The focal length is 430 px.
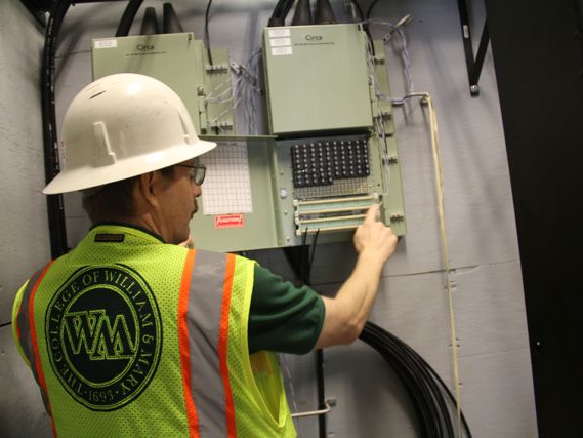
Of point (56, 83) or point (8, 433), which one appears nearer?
point (8, 433)

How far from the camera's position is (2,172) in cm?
124

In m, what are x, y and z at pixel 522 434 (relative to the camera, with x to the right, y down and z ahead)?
(0.90, 0.84, 1.66)

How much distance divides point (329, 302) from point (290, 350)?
0.44 ft

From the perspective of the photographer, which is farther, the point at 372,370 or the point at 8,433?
the point at 372,370

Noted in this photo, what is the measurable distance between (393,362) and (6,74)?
1.61 m

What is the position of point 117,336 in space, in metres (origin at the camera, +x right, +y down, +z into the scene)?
(-0.31, 0.21, 0.75)

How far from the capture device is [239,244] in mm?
1455

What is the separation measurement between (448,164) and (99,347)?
1416mm

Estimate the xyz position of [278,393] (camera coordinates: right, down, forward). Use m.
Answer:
(-0.03, 0.36, 0.88)

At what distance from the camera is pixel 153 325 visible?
742 millimetres

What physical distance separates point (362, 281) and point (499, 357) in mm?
1045

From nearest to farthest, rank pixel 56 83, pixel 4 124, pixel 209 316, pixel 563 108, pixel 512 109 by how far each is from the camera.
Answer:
pixel 209 316 → pixel 563 108 → pixel 512 109 → pixel 4 124 → pixel 56 83

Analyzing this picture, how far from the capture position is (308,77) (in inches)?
56.5

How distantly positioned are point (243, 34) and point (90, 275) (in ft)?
3.95

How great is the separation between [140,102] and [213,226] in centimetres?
65

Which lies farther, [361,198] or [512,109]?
[361,198]

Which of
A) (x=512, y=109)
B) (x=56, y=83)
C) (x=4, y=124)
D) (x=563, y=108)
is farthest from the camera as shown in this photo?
(x=56, y=83)

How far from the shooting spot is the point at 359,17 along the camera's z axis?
5.36 ft

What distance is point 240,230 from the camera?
4.79ft

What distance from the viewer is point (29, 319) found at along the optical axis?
2.68 ft

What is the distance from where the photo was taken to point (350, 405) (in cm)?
161

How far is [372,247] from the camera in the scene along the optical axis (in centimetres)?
119
